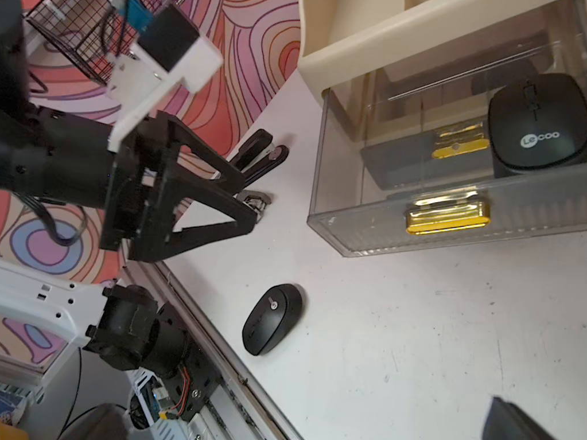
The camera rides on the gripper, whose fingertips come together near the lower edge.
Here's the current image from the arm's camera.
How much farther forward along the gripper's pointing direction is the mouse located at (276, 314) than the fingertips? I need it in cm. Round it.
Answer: 32 centimetres
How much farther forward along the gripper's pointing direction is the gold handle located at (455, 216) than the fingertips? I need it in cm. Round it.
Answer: 16 centimetres
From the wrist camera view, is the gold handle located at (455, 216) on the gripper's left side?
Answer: no
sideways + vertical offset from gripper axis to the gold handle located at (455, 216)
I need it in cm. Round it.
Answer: right 9 centimetres, down 3 centimetres
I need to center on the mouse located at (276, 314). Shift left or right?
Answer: left
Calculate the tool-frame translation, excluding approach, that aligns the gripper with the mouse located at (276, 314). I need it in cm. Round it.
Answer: left 5 centimetres, down 25 centimetres
